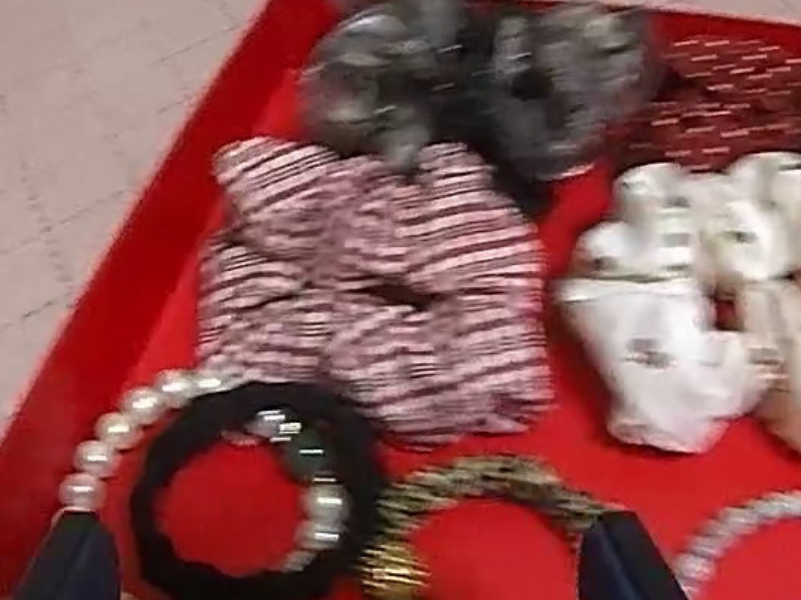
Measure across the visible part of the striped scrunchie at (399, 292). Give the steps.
True span ≈ 8.3 cm
Opposite edges: (200, 285), (539, 298)
Span in the image = √((539 − 200)² + (298 − 285)²) = 339 px
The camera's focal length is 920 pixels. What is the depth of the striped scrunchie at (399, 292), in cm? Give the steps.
Depth = focal length × true span / span in the image = 920 × 8.3 / 339 = 22.5 cm
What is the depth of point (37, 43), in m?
0.387
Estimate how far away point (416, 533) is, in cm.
19.2
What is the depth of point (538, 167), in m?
0.230
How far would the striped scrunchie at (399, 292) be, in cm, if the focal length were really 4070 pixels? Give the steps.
Depth = focal length × true span / span in the image = 4070 × 8.3 / 339 = 99.6 cm
